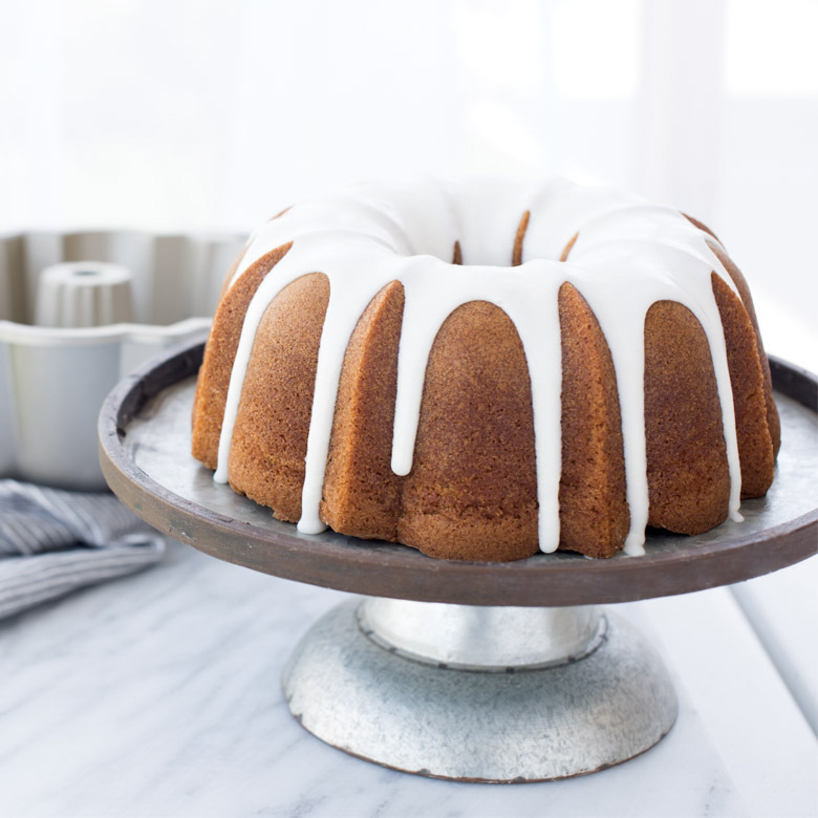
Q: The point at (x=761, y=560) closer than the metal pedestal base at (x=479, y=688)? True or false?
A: true
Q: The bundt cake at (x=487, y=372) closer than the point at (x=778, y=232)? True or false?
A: true
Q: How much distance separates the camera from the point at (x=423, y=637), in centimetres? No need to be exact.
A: 79
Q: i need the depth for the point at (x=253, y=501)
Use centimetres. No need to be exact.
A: 75
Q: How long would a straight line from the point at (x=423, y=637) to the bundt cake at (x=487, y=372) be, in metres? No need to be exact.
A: 0.16
